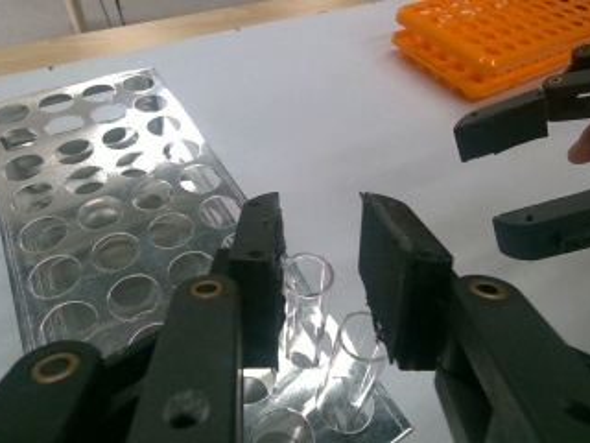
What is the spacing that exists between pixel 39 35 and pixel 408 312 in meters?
2.175

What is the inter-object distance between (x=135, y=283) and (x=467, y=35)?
14.77 inches

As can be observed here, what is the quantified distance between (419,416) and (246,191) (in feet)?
0.583

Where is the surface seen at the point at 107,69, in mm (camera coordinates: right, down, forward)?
(-181, -147, 378)

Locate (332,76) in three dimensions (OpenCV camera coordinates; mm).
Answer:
(38, -145, 401)

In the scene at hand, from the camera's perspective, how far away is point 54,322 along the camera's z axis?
0.454 feet

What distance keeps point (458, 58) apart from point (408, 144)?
10.7 cm

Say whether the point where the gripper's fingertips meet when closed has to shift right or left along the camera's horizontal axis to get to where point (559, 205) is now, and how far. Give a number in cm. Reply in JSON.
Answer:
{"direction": "right", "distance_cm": 8.9}

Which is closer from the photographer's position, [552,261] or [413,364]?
[413,364]

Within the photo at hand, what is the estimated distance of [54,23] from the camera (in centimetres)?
180.2

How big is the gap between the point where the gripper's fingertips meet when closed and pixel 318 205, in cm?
17.6

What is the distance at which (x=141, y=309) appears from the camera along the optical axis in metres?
0.144

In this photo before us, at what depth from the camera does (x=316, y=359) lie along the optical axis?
136mm

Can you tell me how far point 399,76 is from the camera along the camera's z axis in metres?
0.412

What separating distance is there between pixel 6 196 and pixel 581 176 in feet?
1.304

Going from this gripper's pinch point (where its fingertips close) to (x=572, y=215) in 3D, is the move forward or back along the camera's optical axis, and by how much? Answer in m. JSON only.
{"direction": "forward", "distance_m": 0.030}

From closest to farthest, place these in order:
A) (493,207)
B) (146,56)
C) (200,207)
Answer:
1. (200,207)
2. (493,207)
3. (146,56)

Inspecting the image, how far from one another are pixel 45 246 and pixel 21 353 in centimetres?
8.3

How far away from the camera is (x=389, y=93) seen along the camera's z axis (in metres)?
0.390

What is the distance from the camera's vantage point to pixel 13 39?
168.2 cm

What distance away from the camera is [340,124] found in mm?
351

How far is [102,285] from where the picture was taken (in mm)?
149

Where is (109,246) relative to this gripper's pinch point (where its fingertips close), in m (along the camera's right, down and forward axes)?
(-0.081, 0.008, 0.049)

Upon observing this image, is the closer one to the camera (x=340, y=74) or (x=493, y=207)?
(x=493, y=207)

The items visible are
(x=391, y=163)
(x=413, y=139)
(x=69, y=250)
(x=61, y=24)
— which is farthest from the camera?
(x=61, y=24)

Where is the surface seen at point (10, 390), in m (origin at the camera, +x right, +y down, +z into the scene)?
(-0.038, 0.022, 0.051)

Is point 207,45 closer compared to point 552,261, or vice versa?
point 552,261
